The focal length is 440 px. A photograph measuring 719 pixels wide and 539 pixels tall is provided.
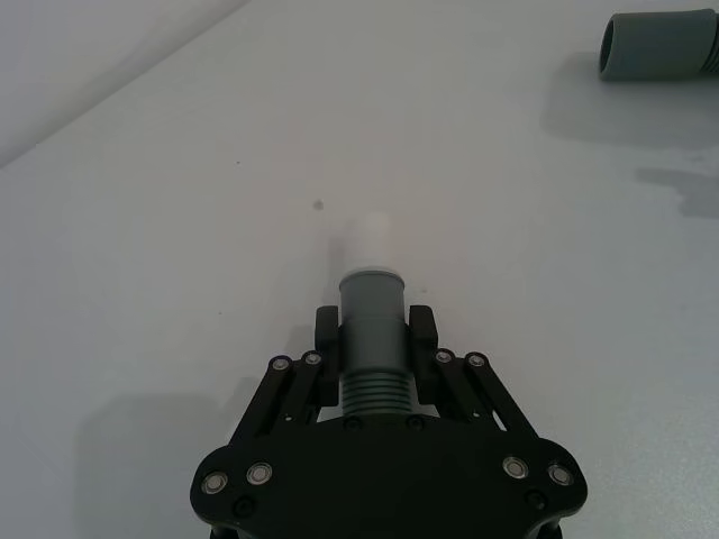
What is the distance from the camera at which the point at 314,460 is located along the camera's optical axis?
3.84 inches

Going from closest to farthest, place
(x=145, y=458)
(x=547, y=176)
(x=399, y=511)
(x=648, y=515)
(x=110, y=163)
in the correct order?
(x=399, y=511)
(x=648, y=515)
(x=145, y=458)
(x=547, y=176)
(x=110, y=163)

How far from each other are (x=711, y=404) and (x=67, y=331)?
26.0 centimetres

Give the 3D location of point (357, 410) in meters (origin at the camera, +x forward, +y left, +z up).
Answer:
(0.140, 0.000, -0.044)

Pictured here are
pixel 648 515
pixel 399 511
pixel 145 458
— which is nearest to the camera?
pixel 399 511

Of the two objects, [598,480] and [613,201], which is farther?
[613,201]

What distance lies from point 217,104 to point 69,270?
12.9 cm

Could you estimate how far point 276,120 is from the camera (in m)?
0.255

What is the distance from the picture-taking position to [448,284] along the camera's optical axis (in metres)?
0.184

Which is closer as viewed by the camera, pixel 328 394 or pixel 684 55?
pixel 328 394

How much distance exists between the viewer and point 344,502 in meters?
0.087

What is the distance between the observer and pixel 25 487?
0.170m

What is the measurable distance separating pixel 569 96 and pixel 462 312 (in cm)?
13.5

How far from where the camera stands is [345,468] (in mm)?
95

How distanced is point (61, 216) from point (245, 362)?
15.0 centimetres

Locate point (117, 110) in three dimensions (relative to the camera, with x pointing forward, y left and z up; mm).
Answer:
(281, 154, 103)

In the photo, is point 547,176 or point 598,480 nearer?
point 598,480

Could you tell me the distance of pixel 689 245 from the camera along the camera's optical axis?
17.5cm

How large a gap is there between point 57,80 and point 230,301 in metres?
0.181

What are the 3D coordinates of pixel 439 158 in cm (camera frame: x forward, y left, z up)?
(22.1, -4.1, 5.6)

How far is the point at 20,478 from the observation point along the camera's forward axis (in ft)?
0.566

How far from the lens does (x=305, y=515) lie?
8.4 centimetres

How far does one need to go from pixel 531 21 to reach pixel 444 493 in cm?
27.4
